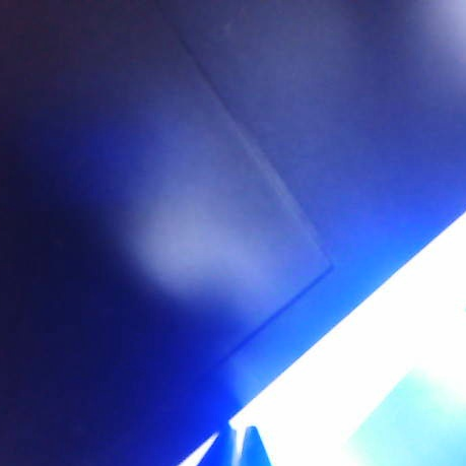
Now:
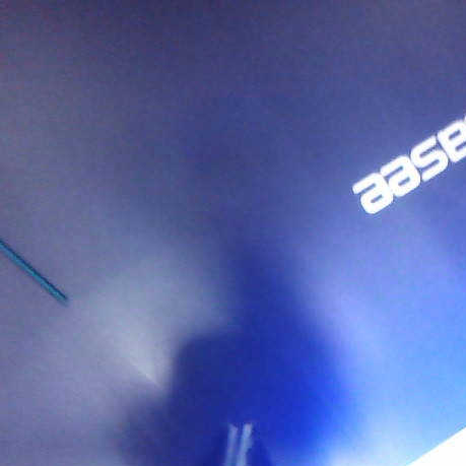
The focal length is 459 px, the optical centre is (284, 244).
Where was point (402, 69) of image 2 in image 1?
out of view
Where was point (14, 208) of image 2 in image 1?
out of view
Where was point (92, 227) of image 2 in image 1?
out of view
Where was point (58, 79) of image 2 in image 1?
out of view
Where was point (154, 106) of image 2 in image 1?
out of view
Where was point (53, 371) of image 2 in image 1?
out of view
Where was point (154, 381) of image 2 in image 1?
out of view
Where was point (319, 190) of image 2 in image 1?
out of view
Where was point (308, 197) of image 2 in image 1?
out of view
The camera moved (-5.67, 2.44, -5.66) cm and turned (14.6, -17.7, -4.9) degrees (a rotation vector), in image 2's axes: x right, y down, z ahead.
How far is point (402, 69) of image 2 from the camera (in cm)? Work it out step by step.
Match in image 1: out of view, so can't triangulate
Depth ≈ 13.6 cm
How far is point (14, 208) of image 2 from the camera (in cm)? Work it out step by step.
Match in image 1: out of view, so can't triangulate
Depth ≈ 13.1 cm
